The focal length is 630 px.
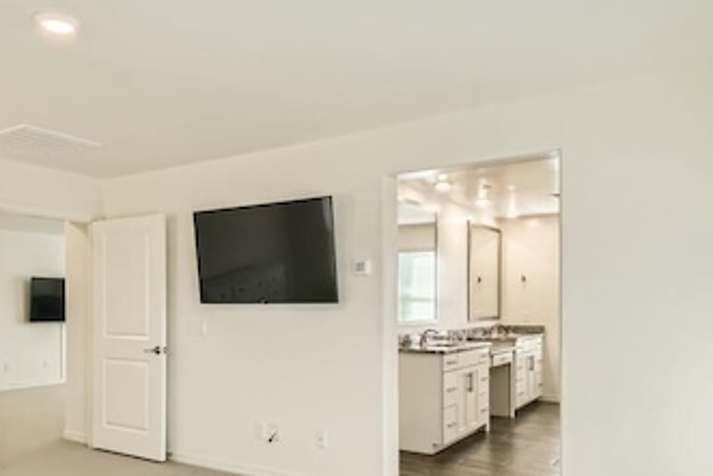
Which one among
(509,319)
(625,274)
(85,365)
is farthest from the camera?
(509,319)

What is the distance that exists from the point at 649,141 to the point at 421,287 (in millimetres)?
3841

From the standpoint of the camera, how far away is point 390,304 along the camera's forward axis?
160 inches

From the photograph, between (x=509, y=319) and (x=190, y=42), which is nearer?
(x=190, y=42)

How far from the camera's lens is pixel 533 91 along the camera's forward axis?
354 cm

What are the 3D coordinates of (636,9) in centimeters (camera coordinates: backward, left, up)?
(-264, -106, 85)

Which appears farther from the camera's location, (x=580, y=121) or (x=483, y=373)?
(x=483, y=373)

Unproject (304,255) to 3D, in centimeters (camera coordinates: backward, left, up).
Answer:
(-420, 36, -13)

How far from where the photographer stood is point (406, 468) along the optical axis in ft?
15.5

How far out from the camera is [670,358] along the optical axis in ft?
10.3

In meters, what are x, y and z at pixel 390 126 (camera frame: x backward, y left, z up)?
(-4.08, -0.20, 0.68)

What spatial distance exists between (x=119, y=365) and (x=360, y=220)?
2460 millimetres

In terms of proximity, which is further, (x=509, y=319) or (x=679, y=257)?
(x=509, y=319)

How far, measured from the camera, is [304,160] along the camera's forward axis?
440 cm

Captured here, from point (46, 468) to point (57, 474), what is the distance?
0.24 meters

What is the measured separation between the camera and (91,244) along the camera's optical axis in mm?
5339

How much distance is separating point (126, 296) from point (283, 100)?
2.45 metres

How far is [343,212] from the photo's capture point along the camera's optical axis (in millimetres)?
4215

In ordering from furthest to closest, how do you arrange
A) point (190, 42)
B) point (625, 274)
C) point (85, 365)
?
point (85, 365), point (625, 274), point (190, 42)

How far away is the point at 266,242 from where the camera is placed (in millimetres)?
4356

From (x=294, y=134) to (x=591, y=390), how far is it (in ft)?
7.79

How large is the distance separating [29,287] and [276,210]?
6572mm

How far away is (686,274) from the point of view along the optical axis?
124 inches
